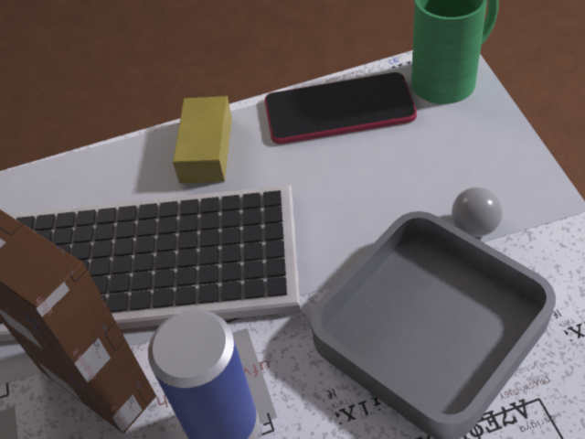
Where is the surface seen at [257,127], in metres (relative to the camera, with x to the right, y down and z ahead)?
(-0.036, -0.093, 0.751)

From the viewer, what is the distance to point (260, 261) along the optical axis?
62.7 centimetres

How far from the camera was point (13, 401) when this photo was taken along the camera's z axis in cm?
58.7

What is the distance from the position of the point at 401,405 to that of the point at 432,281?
0.121m

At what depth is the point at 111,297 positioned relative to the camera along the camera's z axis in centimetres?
61.9

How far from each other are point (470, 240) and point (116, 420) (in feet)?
1.014

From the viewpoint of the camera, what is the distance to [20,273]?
433mm

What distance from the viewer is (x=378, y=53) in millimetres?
2221

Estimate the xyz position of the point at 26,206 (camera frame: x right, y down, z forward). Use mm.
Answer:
(-256, -13, 714)

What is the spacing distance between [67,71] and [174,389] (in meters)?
2.040

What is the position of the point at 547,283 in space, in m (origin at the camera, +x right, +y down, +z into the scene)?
(0.198, 0.049, 0.573)

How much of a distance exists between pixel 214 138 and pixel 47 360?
0.266 metres

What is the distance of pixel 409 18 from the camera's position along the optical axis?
2.309 metres

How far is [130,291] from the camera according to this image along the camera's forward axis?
2.048ft

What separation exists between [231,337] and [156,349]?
46mm

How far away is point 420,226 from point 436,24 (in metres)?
0.190

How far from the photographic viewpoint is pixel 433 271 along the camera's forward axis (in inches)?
24.46

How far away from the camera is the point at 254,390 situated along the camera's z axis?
574 millimetres
